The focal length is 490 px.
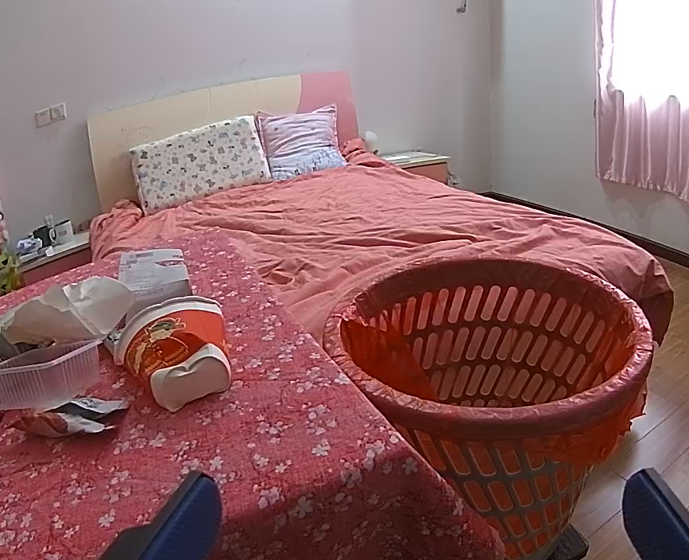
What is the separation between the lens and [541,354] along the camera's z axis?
0.500 metres

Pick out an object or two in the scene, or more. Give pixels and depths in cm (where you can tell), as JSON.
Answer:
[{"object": "orange slatted basket", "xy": [491, 380], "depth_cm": 54.2}, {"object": "bed", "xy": [396, 220]}]

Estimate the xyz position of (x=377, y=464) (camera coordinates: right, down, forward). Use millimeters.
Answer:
(16, 96, 243)

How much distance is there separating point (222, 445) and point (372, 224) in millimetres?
1357

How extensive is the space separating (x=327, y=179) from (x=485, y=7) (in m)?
1.910

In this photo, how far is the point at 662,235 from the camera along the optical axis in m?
2.225

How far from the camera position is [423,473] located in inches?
9.87

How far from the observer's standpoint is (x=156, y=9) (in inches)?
86.29

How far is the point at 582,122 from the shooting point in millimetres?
2553

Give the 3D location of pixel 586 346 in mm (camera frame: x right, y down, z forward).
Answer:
(241, 63, 444)

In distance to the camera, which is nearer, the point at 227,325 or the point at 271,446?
the point at 271,446

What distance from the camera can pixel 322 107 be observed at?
2652mm

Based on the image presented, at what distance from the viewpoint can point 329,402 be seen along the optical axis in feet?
0.965

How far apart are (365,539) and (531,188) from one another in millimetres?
3144

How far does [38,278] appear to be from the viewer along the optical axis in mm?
1993

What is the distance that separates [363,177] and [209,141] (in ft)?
2.643

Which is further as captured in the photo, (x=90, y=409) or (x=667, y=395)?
(x=667, y=395)

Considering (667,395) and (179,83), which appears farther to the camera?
(179,83)
